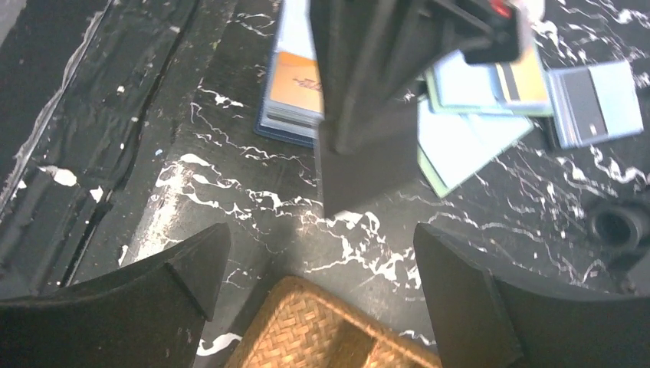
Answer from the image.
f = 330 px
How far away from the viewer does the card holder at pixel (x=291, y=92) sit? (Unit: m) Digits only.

0.31

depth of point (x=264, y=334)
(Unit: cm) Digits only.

25

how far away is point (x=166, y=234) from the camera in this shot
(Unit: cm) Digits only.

30

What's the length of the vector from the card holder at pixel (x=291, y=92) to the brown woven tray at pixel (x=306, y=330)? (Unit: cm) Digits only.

23

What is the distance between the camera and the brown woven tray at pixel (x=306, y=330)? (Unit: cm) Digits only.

31

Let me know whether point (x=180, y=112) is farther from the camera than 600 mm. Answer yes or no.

no

